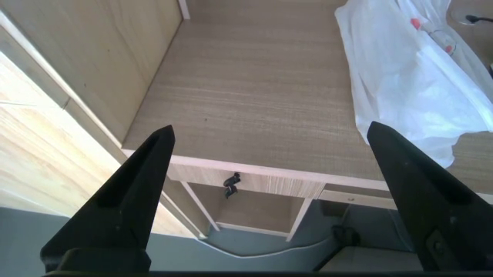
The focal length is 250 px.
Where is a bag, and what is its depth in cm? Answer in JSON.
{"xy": [408, 85], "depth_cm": 27.3}
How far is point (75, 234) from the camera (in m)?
0.070
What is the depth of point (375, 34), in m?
0.336
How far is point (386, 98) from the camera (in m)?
0.291
